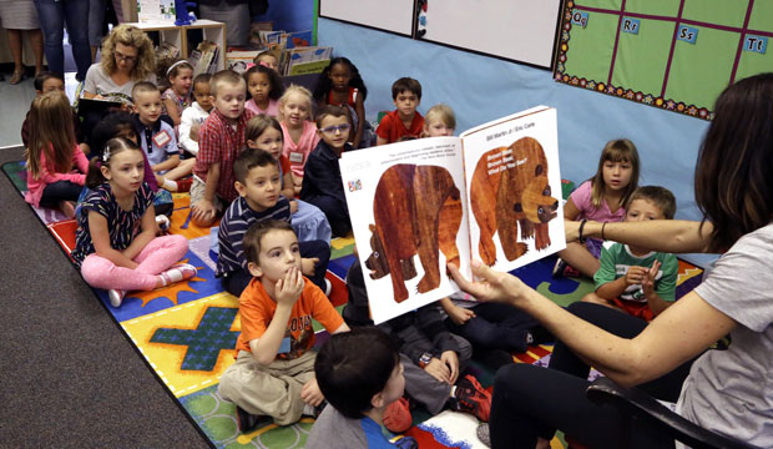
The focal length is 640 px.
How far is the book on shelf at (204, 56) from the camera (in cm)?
560.2
